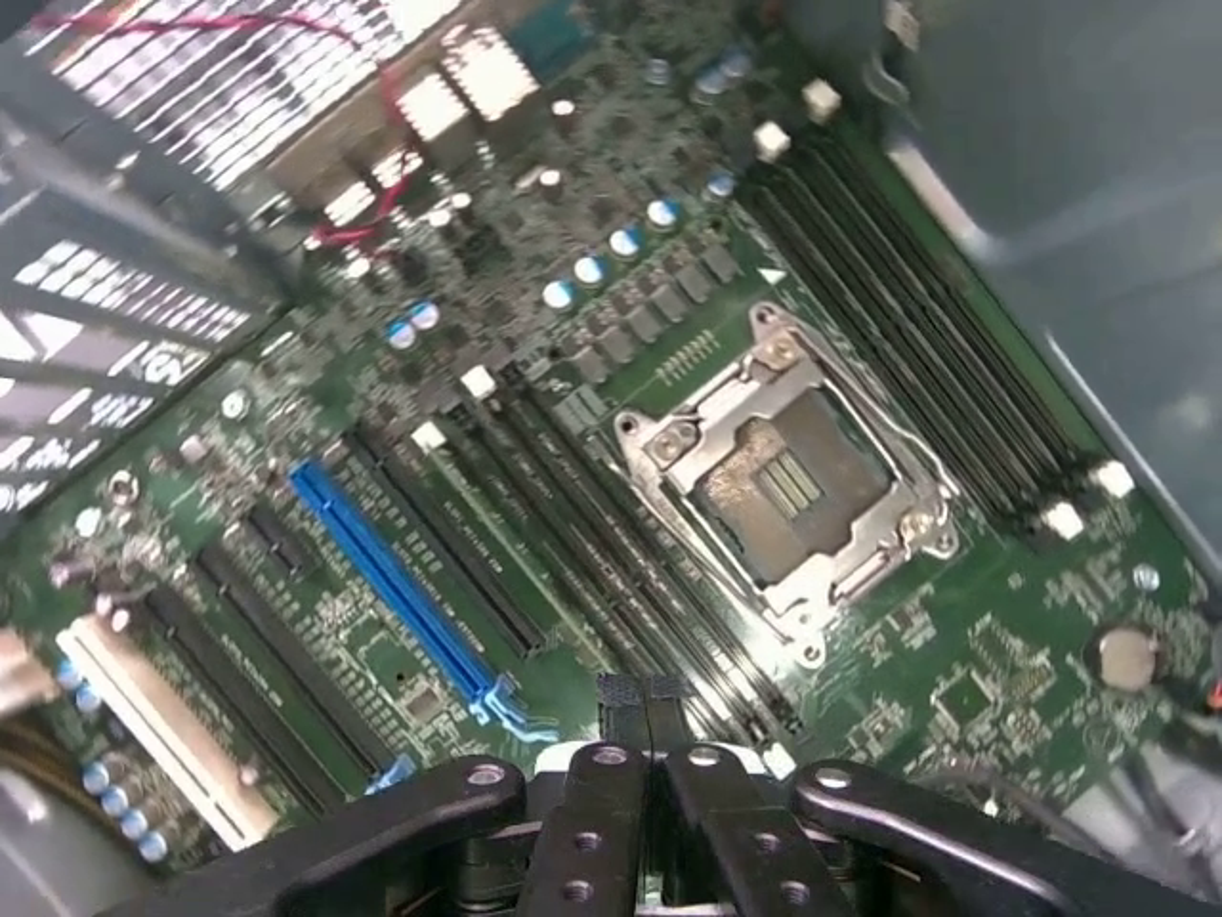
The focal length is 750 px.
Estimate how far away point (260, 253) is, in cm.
22.8
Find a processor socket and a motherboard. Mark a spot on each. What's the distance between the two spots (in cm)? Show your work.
Processor socket: at (783, 472), depth ≈ 24.1 cm
Motherboard: at (663, 396), depth ≈ 24.2 cm
Difference across the image ≈ 4.6 cm
Depth difference = 24.2 - 24.1 = 0.1 cm
Total distance = √(difference across the image² + depth difference²) = √(4.6² + 0.1²) = 4.6 cm
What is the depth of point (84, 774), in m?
0.231
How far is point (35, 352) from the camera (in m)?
0.169
